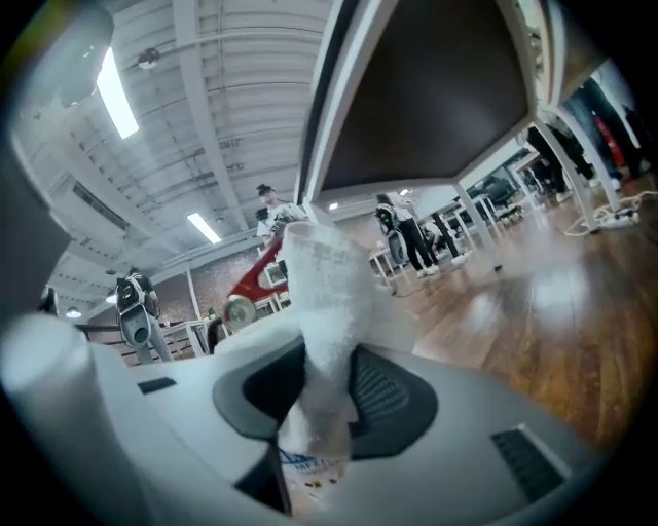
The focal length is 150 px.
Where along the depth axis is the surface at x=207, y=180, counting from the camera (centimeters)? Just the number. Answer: 218.5
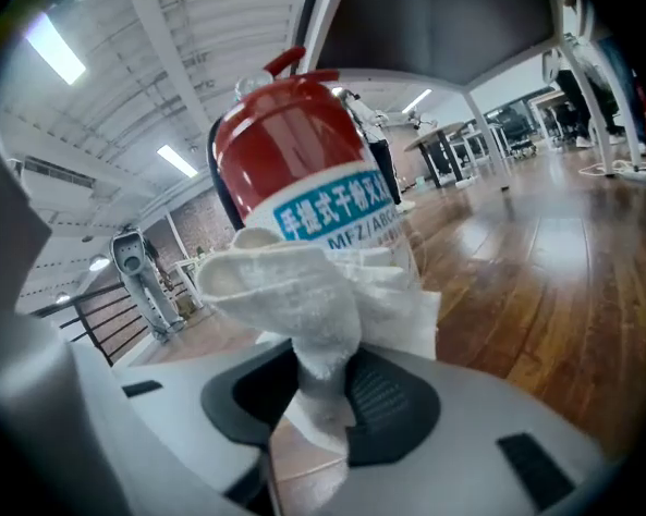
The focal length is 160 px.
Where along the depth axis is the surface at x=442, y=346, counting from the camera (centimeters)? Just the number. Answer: 23.7
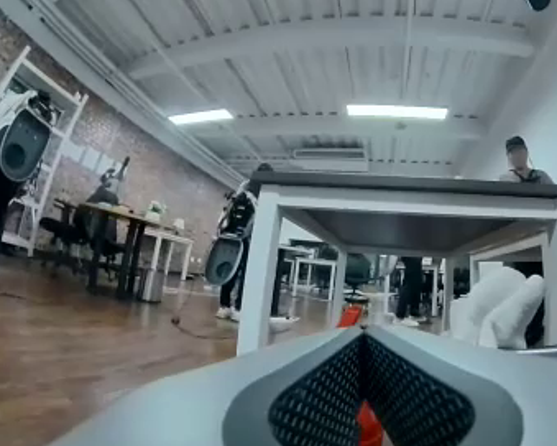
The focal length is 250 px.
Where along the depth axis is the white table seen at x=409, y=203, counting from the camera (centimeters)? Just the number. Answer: 48.3
